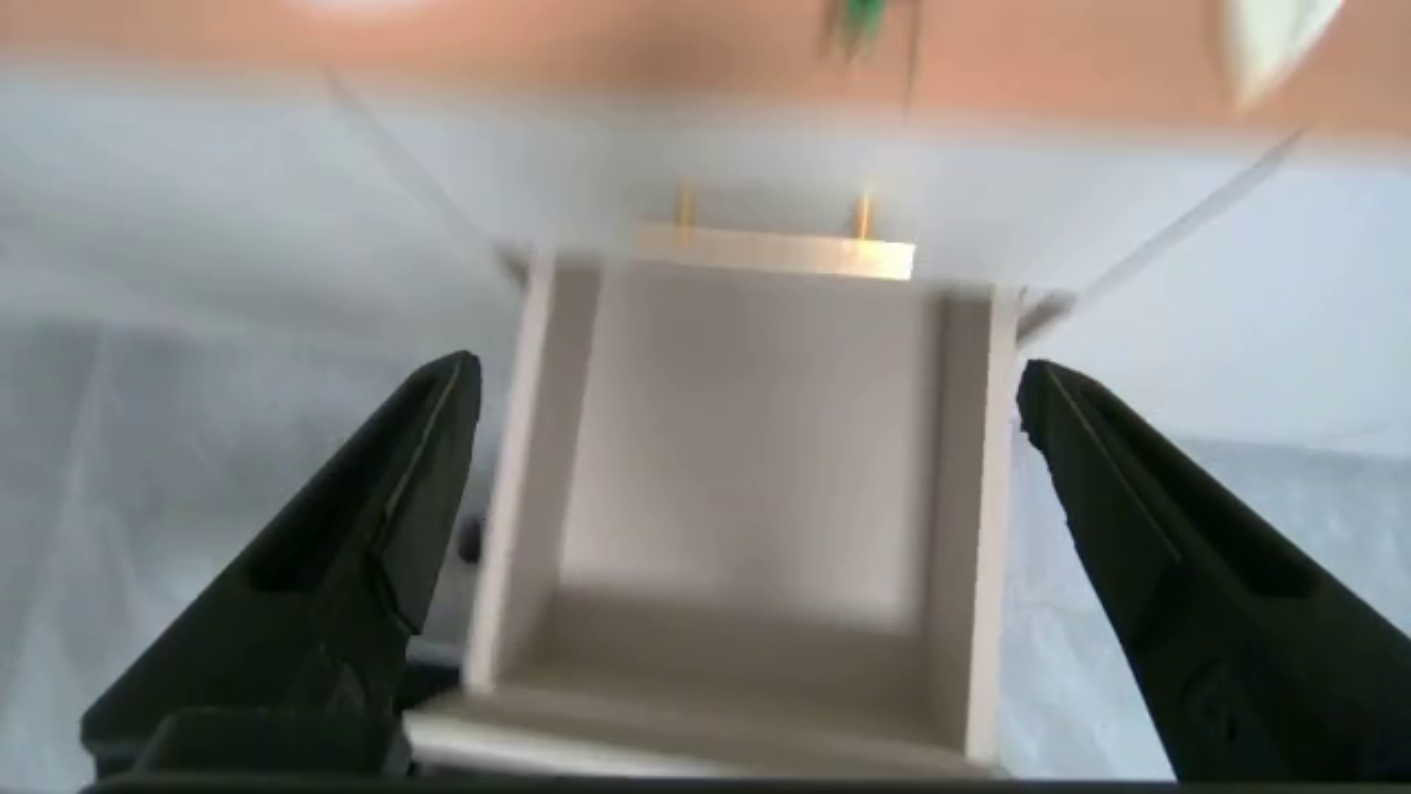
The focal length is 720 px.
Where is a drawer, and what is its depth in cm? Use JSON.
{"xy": [737, 620], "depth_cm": 62.3}
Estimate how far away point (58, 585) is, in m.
1.06
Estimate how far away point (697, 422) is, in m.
0.66
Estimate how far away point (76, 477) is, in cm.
106.1
